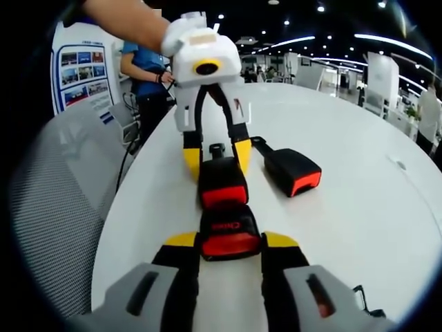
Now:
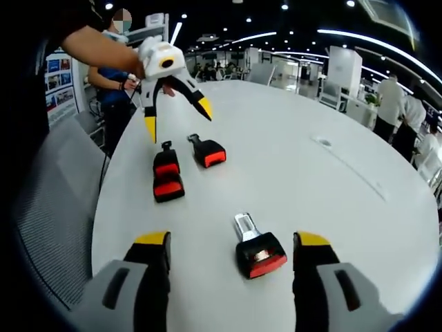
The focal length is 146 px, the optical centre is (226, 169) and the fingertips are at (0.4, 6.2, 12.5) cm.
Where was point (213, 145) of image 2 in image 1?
[300, 160]
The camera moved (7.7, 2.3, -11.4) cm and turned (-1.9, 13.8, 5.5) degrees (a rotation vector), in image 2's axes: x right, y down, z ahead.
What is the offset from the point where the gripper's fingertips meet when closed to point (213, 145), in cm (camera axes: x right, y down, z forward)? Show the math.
Same point in image 1: (300, 160)
Lens distortion: too large to triangulate
Estimated depth ~ 30.0 cm
Right of the camera = (x - centre x) * depth / focal length = (213 - 226) * 30.0 / 146 = -2.7 cm
Down from the camera = (y - centre y) * depth / focal length = (145 - 169) * 30.0 / 146 = -4.9 cm
Offset = (right, down, depth) - fingertips = (-2.7, -4.9, 30.0) - (0.4, 6.2, 12.5) = (-3.1, -11.1, 17.5) cm
Is that point where the fingertips would close? no
